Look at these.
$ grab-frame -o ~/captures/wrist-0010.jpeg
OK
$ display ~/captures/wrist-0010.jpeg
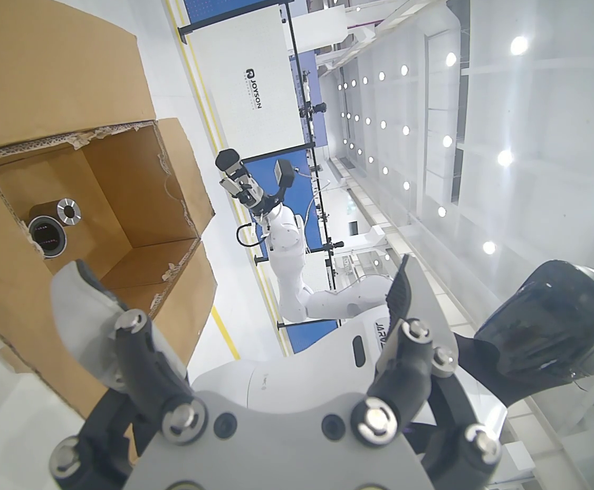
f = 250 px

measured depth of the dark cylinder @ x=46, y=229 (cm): 27
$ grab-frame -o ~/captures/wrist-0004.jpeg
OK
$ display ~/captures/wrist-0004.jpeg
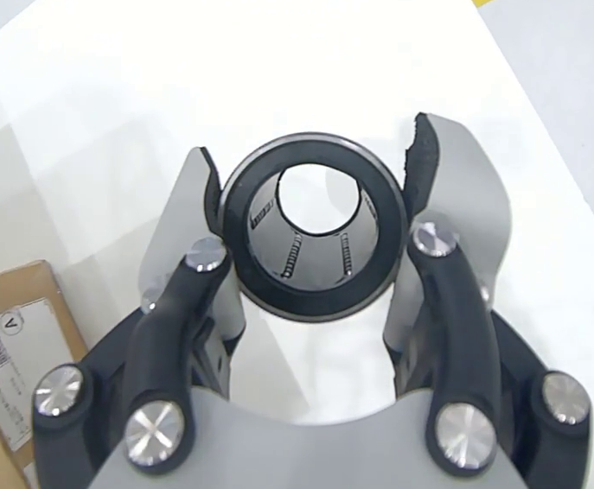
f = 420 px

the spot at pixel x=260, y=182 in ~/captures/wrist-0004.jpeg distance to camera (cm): 11
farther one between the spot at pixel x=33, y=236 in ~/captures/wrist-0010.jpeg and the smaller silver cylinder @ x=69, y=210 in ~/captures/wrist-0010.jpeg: smaller silver cylinder @ x=69, y=210 in ~/captures/wrist-0010.jpeg
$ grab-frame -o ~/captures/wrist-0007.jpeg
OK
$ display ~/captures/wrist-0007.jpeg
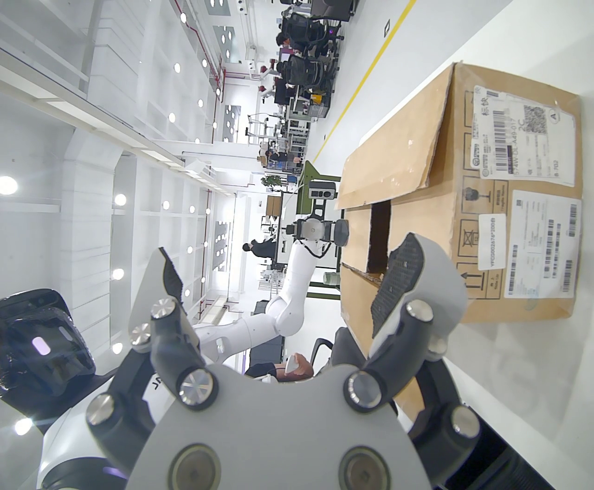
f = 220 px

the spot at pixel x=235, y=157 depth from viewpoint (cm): 523
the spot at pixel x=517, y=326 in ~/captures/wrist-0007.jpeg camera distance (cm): 25
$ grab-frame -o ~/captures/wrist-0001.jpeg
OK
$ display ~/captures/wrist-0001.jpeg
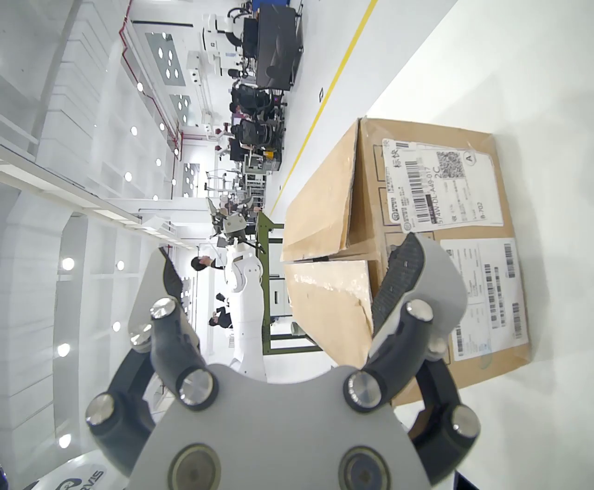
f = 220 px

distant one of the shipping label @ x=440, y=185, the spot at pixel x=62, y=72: spot at pixel x=62, y=72
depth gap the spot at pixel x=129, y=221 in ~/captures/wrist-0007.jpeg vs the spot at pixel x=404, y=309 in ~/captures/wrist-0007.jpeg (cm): 402
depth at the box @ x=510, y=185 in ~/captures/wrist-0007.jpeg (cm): 18
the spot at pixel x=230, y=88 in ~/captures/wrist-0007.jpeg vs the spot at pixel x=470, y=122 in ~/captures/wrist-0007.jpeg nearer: spot at pixel x=470, y=122 in ~/captures/wrist-0007.jpeg
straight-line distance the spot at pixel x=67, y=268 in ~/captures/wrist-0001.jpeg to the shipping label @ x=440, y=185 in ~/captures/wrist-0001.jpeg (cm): 519
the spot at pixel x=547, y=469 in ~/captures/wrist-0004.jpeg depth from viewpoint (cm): 7
